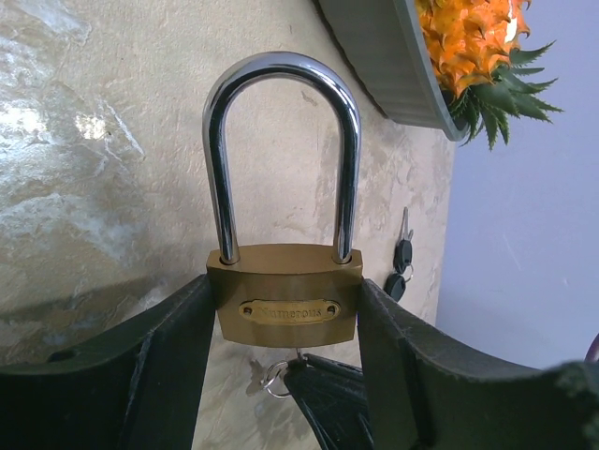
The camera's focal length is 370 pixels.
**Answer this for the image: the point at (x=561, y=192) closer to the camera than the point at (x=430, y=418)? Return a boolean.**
false

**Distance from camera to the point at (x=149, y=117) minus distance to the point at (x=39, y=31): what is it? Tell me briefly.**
Around 3.2 cm, I think.

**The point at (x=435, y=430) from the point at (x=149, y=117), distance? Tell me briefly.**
13.6 cm or so.

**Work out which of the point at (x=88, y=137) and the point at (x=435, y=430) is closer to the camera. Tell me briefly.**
The closer one is the point at (x=435, y=430).

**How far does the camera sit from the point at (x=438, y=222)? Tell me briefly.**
The point at (x=438, y=222) sits about 53.2 cm away.

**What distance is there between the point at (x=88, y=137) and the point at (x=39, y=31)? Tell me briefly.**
Roughly 3.2 cm.

